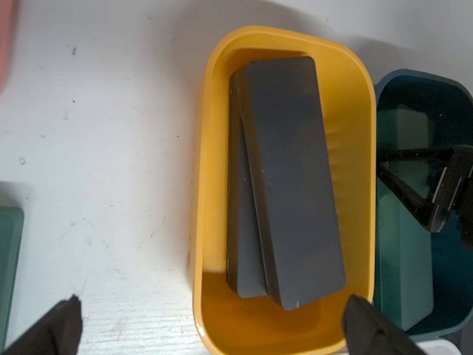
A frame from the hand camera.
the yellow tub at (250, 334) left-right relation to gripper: right
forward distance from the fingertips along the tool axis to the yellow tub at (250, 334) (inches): 3.2
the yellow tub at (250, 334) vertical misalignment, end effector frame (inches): 5.6 down
